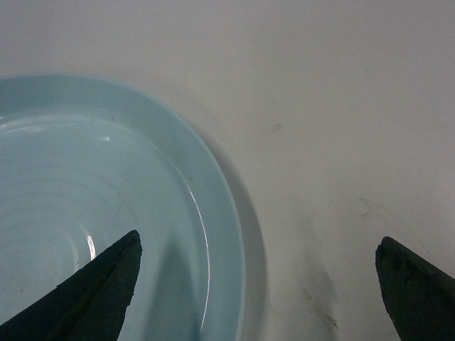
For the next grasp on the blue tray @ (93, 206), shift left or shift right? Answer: Left
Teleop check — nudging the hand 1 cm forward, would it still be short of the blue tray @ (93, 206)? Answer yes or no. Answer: Yes
